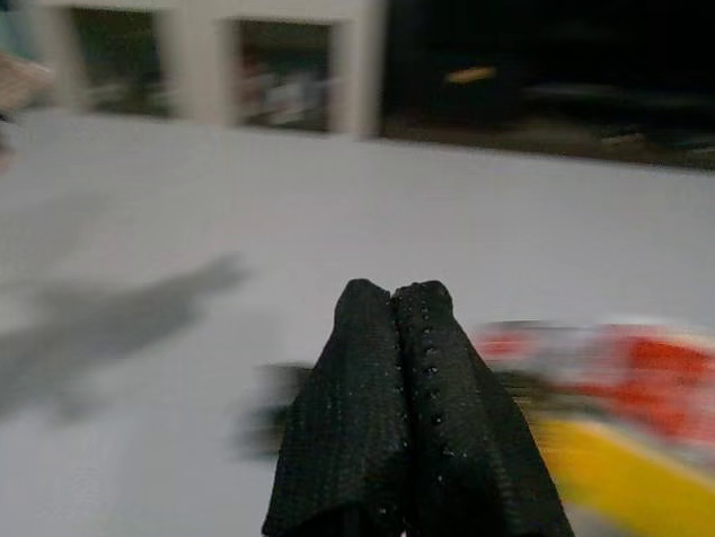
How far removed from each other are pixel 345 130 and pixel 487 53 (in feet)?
0.968

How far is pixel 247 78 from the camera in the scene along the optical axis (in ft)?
2.933

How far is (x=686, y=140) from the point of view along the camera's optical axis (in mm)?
921

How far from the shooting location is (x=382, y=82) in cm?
85.7

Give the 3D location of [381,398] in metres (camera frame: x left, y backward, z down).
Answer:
(-0.003, -0.062, 0.018)

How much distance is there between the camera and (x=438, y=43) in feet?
2.722

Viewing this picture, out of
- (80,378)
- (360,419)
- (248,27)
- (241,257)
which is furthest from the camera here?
(248,27)

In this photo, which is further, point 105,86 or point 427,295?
point 105,86

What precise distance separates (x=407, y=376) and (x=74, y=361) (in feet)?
0.787

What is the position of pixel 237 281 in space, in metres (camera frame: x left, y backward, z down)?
(0.084, -0.319, 0.009)

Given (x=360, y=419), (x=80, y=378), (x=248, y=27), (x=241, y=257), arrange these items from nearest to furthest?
(x=360, y=419) → (x=80, y=378) → (x=241, y=257) → (x=248, y=27)

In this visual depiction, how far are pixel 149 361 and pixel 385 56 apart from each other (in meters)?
0.754

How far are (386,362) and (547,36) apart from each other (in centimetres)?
90.7

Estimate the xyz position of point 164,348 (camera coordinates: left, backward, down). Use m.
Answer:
(0.109, -0.257, 0.045)

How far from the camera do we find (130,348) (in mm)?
256

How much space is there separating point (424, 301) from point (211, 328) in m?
0.214

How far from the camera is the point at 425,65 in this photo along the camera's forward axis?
85.2cm

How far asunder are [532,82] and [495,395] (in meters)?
0.908

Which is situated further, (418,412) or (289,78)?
(289,78)

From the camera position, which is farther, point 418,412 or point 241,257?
point 241,257

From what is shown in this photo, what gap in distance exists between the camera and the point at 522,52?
81.4 centimetres

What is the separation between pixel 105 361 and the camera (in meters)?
0.247

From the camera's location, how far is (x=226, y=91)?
0.914 metres
